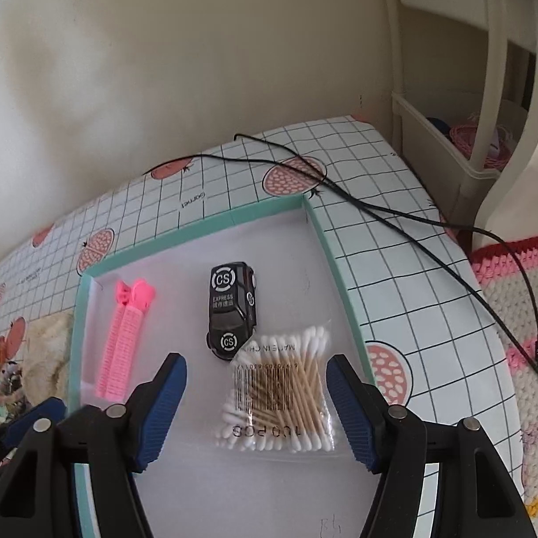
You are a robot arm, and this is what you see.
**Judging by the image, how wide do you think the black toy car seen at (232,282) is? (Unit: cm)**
Approx. 3.1 cm.

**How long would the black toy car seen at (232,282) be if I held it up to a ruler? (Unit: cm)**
Approx. 6.7 cm.

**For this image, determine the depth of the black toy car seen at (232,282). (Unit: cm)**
Approx. 18.2 cm.

